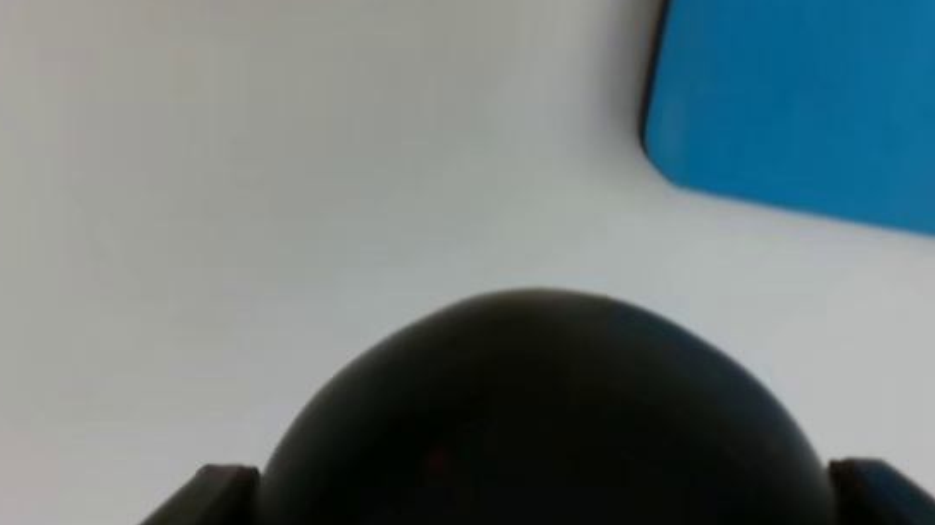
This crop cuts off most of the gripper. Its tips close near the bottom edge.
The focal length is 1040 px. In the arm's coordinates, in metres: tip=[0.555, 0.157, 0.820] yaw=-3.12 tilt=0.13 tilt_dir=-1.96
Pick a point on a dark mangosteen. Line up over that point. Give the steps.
Dark mangosteen: at (541, 446)
Going straight down, the gripper lands at: (499, 274)
Error right in the picture ≈ -0.002 m
Error up in the picture ≈ 0.026 m, ignoring height (the point only appears below the landing spot because of the viewpoint)
Picture right, in the arm's axes = (cos(yaw), sin(yaw)) = (cos(-3.12), sin(-3.12)) = (-1.000, -0.022)
Picture up, in the arm's axes = (-sin(yaw), cos(yaw)) = (0.022, -1.000)
Move = error right × picture right + error up × picture up = -0.002 × (-1.000, -0.022) + 0.026 × (0.022, -1.000) = (0.003, -0.026) m
Goal = tip + move = (0.555, 0.157) + (0.003, -0.026) = (0.558, 0.131) m
Distance to move = √(0.003² + (-0.026)²) = 0.026 m
Lined up already (within 0.02 m)? 0.026 ≥ 0.02, so no
